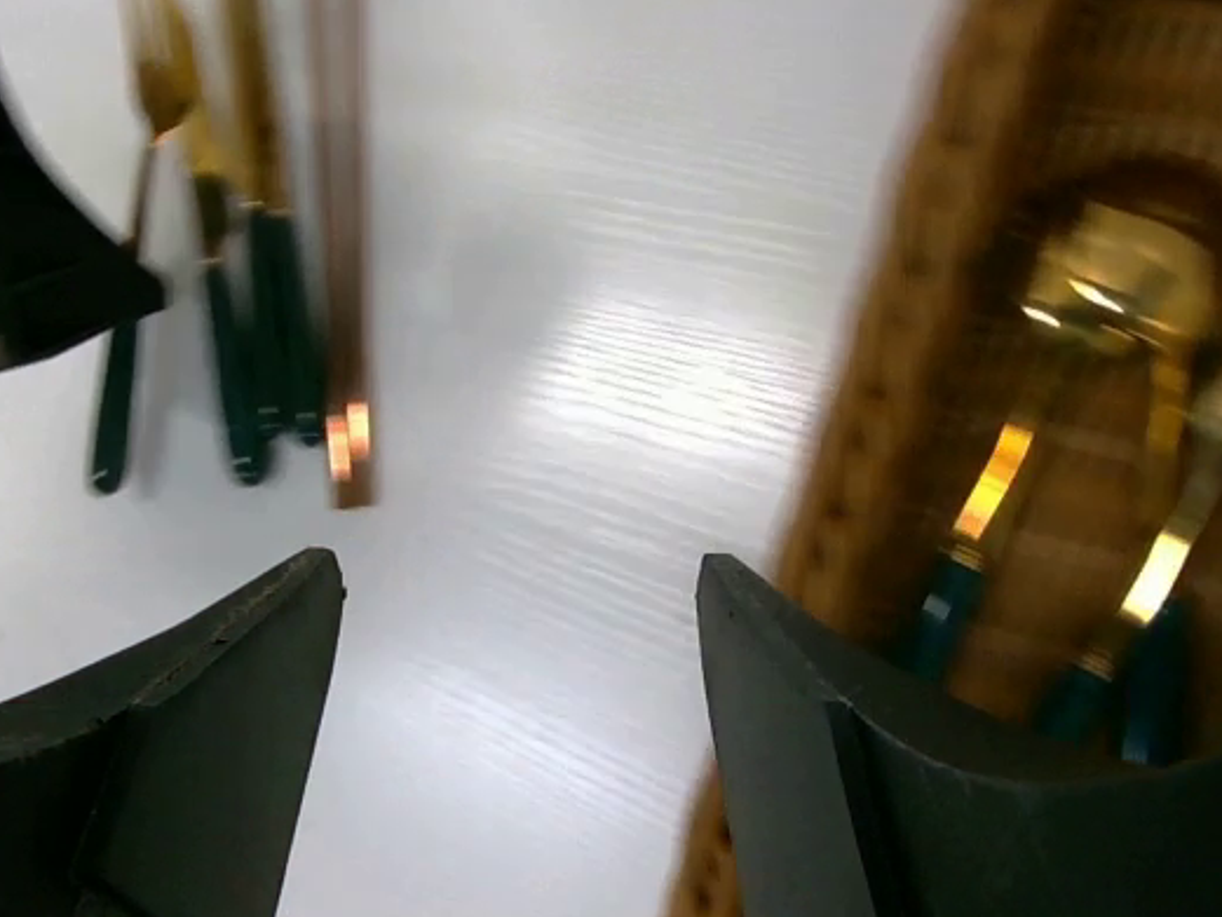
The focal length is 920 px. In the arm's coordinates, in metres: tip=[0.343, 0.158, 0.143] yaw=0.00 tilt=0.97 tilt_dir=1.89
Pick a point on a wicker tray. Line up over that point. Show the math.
Wicker tray: at (1122, 19)
Going straight down, the gripper lands at: (719, 532)
Gap right in the image ≈ 0.101 m
Gap up in the image ≈ 0.124 m
Image right, in the arm's axes = (cos(yaw), sin(yaw)) = (cos(0.00), sin(0.00)) = (1.000, 0.000)
Image up, in the arm's axes = (-sin(yaw), cos(yaw)) = (0.000, 1.000)
Move = gap right × image right + gap up × image up = 0.101 × (1.000, 0.000) + 0.124 × (0.000, 1.000) = (0.101, 0.124) m
New position = tip + move = (0.343, 0.158) + (0.101, 0.124) = (0.444, 0.282) m
Distance to move = √(0.101² + 0.124²) = 0.160 m
Lined up before moving (within 0.02 m)? 0.160 ≥ 0.02, so no
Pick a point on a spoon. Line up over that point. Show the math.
Spoon: at (1131, 273)
Going straight down, the gripper lands at: (719, 532)
Gap right in the image ≈ 0.101 m
Gap up in the image ≈ 0.063 m
Image right, in the arm's axes = (cos(yaw), sin(yaw)) = (cos(0.00), sin(0.00)) = (1.000, 0.000)
Image up, in the arm's axes = (-sin(yaw), cos(yaw)) = (0.000, 1.000)
Move = gap right × image right + gap up × image up = 0.101 × (1.000, 0.000) + 0.063 × (0.000, 1.000) = (0.101, 0.063) m
New position = tip + move = (0.343, 0.158) + (0.101, 0.063) = (0.444, 0.221) m
Distance to move = √(0.101² + 0.063²) = 0.119 m
Lined up before moving (within 0.02 m)? 0.119 ≥ 0.02, so no
